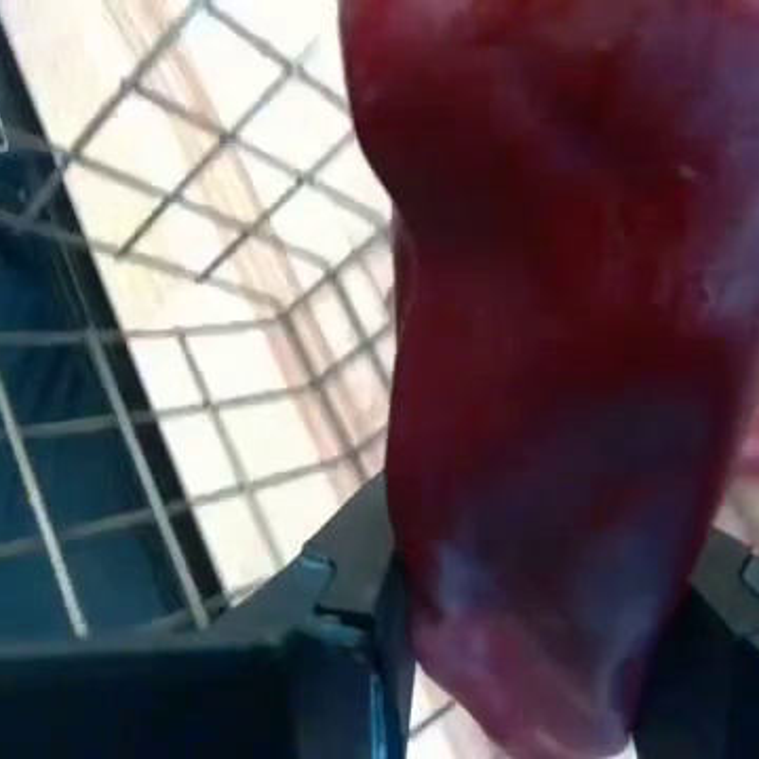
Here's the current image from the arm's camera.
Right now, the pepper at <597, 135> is 0.07 m from the gripper tips.
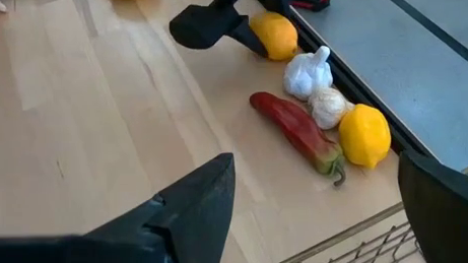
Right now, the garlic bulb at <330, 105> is 0.26 m from the gripper tips.
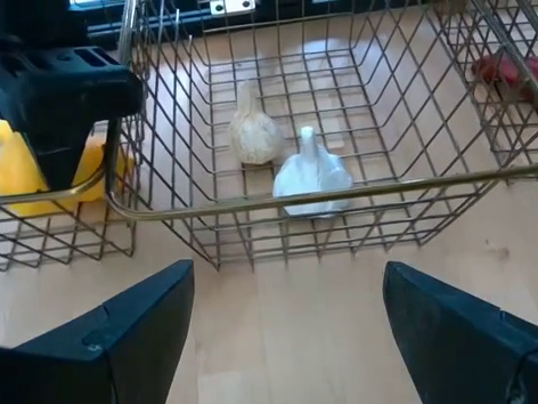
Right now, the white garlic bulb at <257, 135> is 0.21 m from the gripper tips.
